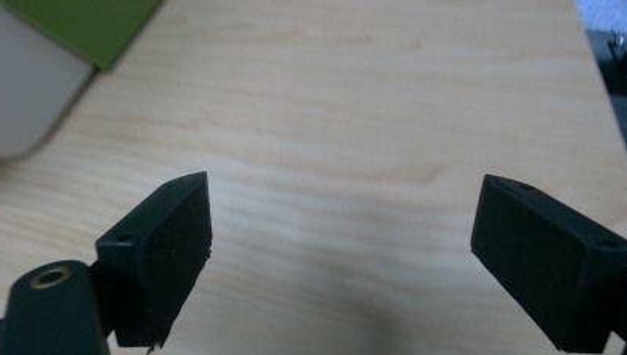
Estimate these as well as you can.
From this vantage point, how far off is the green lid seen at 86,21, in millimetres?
It's 190 mm away.
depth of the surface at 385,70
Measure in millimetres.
Depth: 210 mm.
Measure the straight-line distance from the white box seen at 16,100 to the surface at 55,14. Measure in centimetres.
Estimated: 5 cm.
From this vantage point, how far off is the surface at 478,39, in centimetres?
Approximately 22 cm.
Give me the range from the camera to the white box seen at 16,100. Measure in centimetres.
It's roughly 16 cm from the lens.
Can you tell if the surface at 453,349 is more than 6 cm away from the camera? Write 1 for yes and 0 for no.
1
